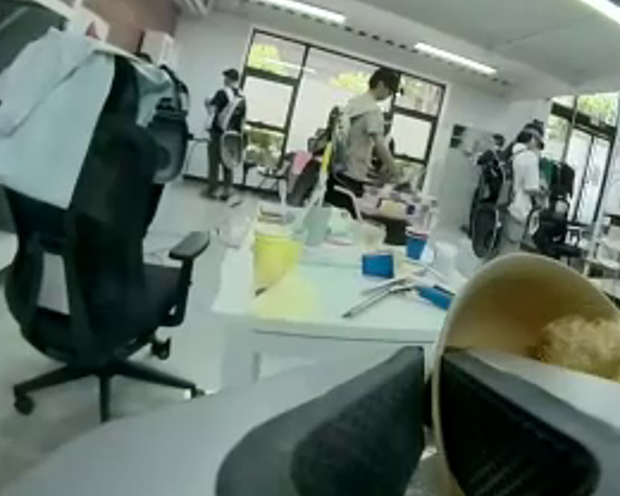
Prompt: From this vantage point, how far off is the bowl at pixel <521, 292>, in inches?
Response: 5.1 inches

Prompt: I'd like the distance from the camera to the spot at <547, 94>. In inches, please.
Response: 149.7 inches

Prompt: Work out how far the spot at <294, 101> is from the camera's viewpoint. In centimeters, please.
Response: 489.0 centimeters

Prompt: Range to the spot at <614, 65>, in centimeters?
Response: 295.2 centimeters

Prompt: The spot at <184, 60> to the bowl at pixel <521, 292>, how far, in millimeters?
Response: 5586 millimeters

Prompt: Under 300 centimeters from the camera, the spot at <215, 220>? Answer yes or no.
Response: No

